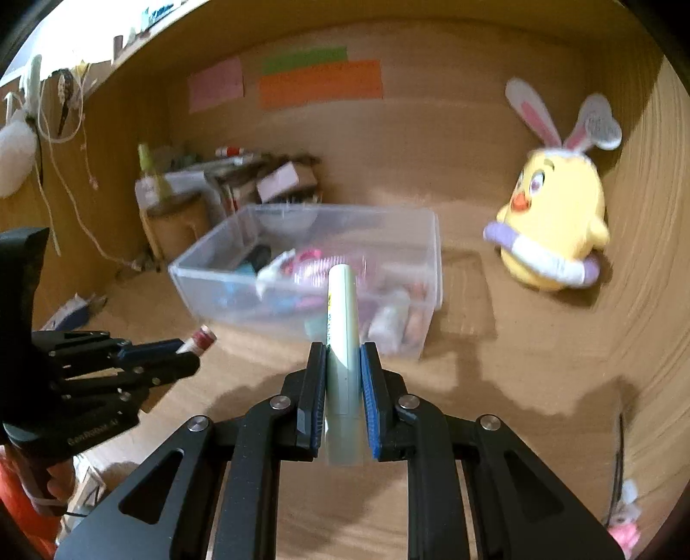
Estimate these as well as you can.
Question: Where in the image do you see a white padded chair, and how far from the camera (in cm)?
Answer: white padded chair not visible

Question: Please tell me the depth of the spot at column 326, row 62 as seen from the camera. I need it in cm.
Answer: about 29.6 cm

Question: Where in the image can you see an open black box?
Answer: not visible

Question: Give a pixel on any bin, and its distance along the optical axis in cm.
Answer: column 436, row 259, 21.6 cm

